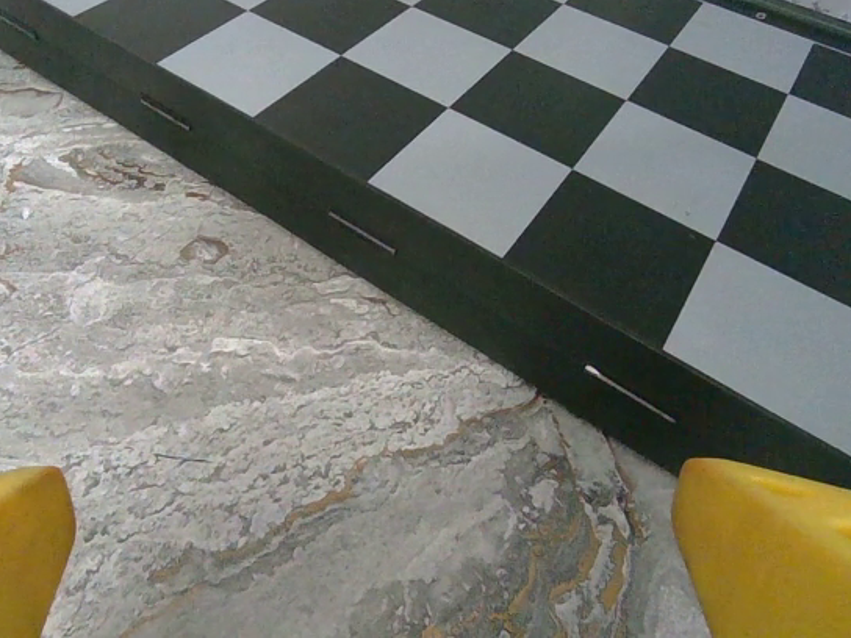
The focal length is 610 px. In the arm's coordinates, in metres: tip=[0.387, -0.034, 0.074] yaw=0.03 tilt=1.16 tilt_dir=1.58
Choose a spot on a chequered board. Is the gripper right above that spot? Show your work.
Chequered board: pixel (642, 144)
Where the gripper would land: (361, 586)
Offset right in the picture ≈ 0.078 m
Offset up in the picture ≈ 0.104 m
Picture right, in the arm's axes = (cos(yaw), sin(yaw)) = (cos(0.03), sin(0.03)) = (1.000, 0.030)
Picture up, in the arm's axes = (-sin(yaw), cos(yaw)) = (-0.030, 1.000)
Move = offset right × picture right + offset up × picture up = 0.078 × (1.000, 0.030) + 0.104 × (-0.030, 1.000) = (0.075, 0.106) m
Goal = tip + move = (0.387, -0.034) + (0.075, 0.106) = (0.462, 0.072) m
Distance to move = √(0.075² + 0.106²) = 0.130 m
Lined up (within 0.02 m)? 0.130 ≥ 0.02, so no
